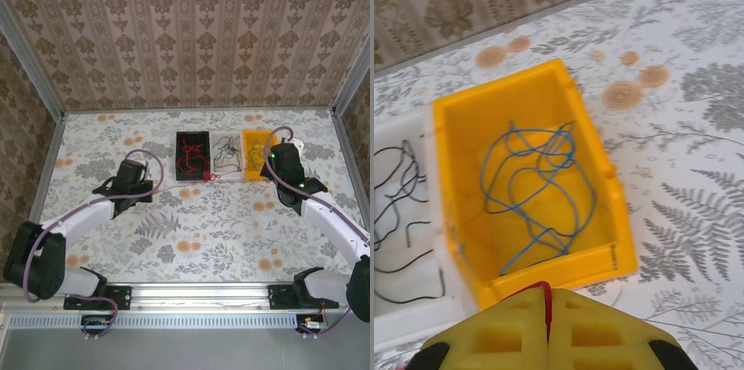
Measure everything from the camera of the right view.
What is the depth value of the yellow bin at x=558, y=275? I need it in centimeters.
About 23.1 cm from the camera.
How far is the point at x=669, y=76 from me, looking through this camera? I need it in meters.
I'd say 0.343 m.
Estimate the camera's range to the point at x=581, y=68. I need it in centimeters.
It's about 37.0 cm away.
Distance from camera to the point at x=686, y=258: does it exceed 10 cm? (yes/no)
Yes
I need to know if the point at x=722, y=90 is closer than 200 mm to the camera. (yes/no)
No
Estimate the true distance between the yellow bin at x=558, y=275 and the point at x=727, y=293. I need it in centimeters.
The distance is about 12.7 cm.
